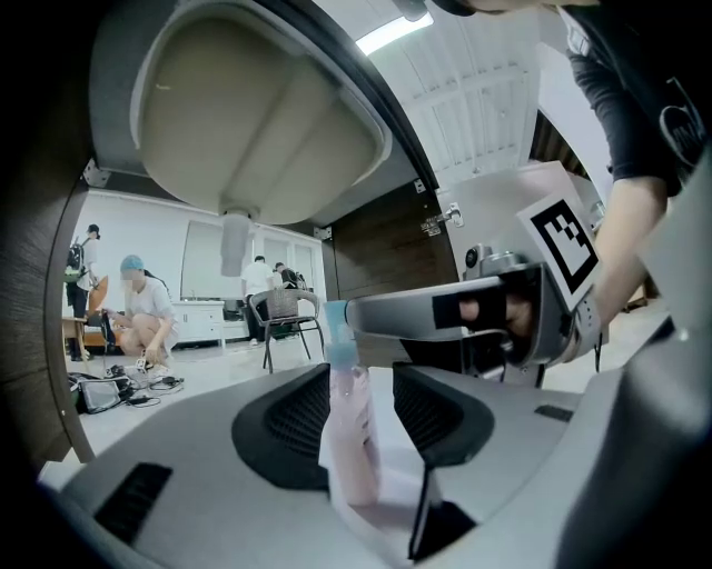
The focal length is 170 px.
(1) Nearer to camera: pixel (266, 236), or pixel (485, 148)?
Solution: Looks like pixel (485, 148).
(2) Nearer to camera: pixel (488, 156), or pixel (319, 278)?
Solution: Looks like pixel (488, 156).
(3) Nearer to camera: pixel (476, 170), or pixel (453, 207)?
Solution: Looks like pixel (453, 207).
